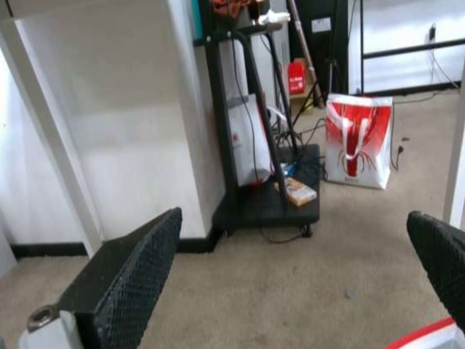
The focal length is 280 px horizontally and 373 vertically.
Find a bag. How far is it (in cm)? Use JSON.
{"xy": [358, 128], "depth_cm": 115.4}
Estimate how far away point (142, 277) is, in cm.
8.2
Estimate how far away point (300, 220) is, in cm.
97.8
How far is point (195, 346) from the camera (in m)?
0.709
